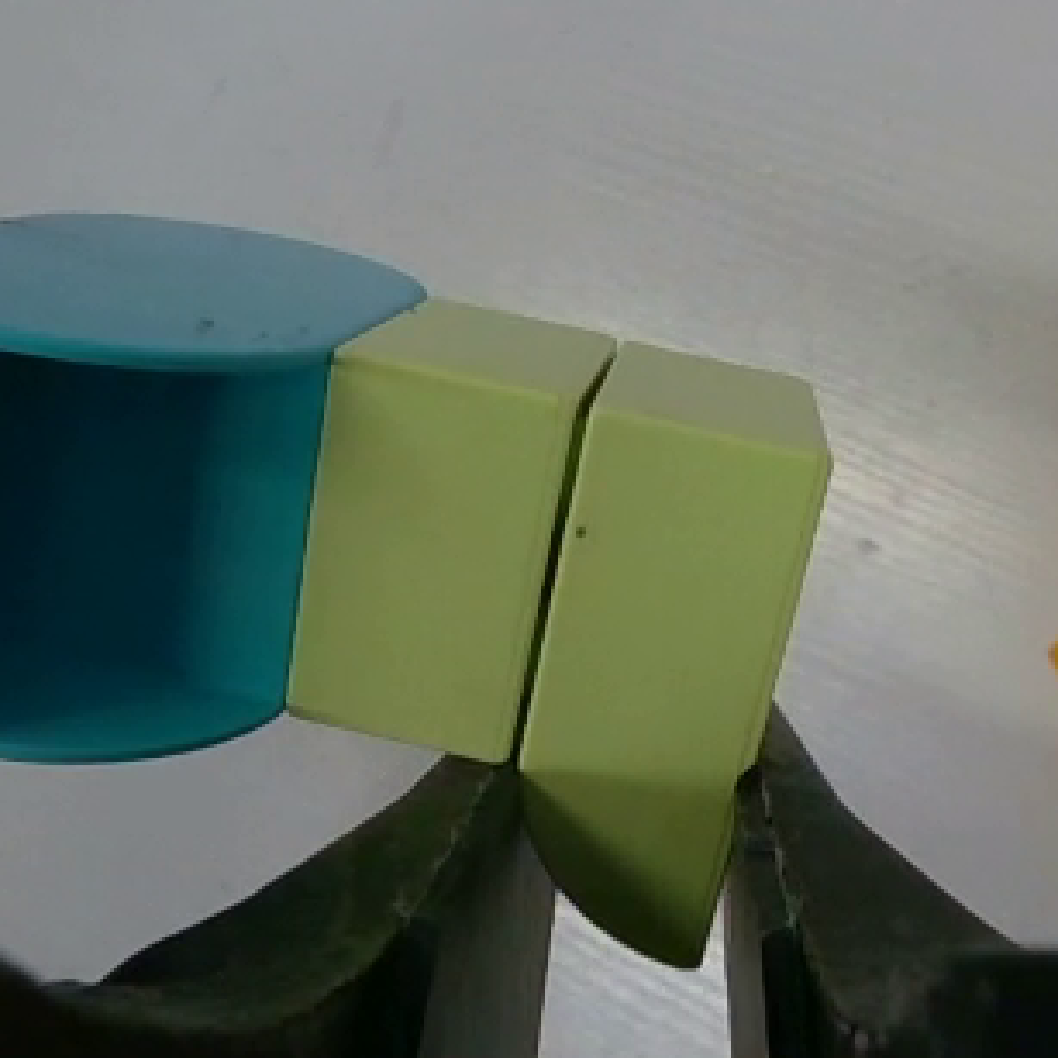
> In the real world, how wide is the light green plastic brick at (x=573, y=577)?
2.1 centimeters
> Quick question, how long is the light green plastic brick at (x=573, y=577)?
5.6 centimeters
